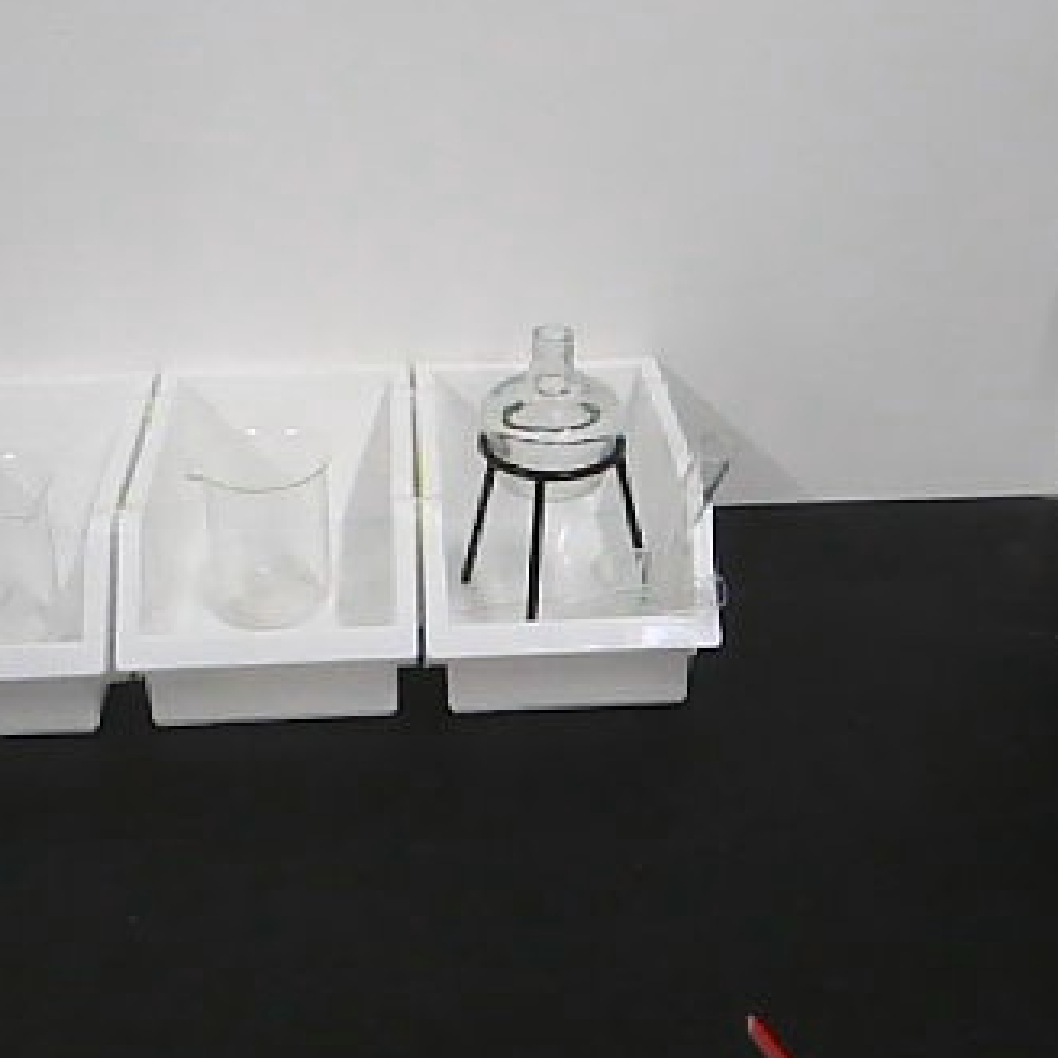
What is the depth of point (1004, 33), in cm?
95.3
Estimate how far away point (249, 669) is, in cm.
82.0
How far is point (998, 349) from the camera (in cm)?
103.3
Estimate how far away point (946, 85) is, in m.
0.958
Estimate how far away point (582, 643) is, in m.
0.825
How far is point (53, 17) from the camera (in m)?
0.901
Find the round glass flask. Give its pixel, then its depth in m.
(553, 437), 0.875 m
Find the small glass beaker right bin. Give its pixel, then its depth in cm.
(678, 556), 84.0 cm
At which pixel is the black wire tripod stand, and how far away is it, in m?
(540, 479), 0.871 m
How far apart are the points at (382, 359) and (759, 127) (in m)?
0.273
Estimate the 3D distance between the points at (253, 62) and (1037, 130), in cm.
47.8
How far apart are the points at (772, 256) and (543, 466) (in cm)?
22.5
